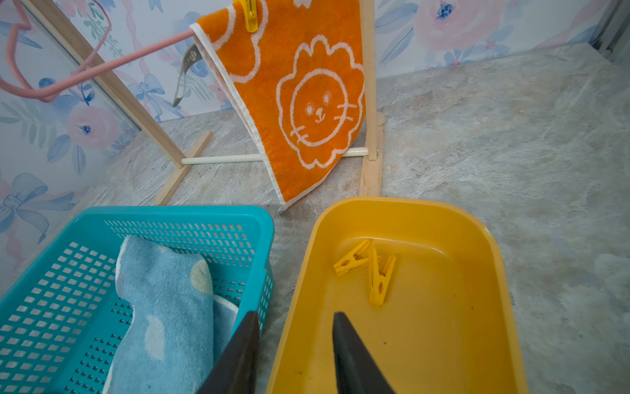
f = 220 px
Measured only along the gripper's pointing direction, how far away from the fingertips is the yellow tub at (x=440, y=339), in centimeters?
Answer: Estimated 6.9 centimeters.
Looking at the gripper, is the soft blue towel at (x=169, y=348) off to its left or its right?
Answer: left
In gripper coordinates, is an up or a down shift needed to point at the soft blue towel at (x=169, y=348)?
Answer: Move down.
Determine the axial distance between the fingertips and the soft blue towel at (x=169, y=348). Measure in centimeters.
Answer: Roughly 7.6 centimeters ahead of the tips.
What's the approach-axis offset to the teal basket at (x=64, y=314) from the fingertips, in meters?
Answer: It's 0.148 meters.
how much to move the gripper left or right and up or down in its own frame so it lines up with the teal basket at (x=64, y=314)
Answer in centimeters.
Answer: The gripper should go 34.4 centimeters left and 19.5 centimeters down.
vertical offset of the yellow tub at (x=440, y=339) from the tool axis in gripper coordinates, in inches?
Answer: The up/down move of the end effector in its own frame that lines it up with the yellow tub at (x=440, y=339) is 4.7 inches down.
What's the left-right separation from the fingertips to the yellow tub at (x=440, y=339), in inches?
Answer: For the yellow tub at (x=440, y=339): 5.2 inches right.
